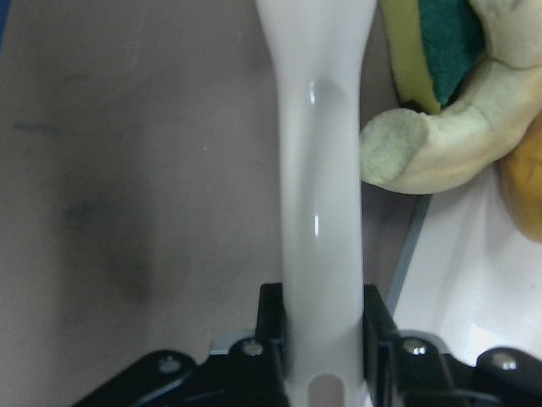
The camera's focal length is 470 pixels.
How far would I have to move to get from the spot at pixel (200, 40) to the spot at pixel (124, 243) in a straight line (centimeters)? 7.8 centimeters
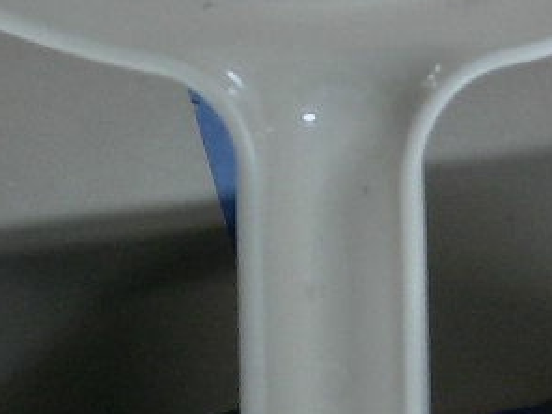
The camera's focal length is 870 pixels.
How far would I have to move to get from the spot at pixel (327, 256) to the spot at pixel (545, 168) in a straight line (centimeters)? 12.4 centimeters
